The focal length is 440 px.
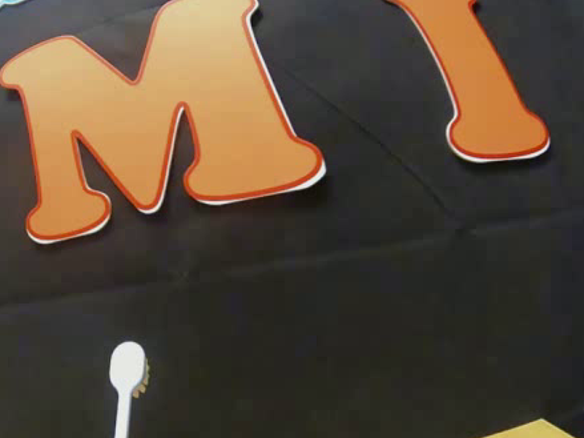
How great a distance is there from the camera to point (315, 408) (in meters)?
0.453

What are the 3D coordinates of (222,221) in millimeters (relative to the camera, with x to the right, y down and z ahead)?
(-75, 4, 464)

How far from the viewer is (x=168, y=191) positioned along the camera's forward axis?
0.467 metres

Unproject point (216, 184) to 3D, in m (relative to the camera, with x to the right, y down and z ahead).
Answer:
(-0.081, -0.043, 0.463)

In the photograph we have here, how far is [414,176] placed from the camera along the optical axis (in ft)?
1.509

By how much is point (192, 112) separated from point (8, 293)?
0.362m

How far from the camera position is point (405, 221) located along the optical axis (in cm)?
45.9

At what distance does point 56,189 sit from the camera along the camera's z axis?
1.543ft

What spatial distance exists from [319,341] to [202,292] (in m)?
0.145

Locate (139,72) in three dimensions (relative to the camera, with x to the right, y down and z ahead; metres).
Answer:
(-0.166, -0.209, 0.475)

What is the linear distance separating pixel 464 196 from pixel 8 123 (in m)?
0.583

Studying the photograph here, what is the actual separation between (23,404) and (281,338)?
376 mm

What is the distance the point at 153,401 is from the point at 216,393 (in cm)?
8.1

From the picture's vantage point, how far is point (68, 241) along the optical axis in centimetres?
46.9

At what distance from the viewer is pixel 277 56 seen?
0.473 m

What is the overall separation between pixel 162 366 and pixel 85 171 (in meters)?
0.286

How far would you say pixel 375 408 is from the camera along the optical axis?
45.2cm

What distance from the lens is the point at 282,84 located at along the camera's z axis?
0.469m
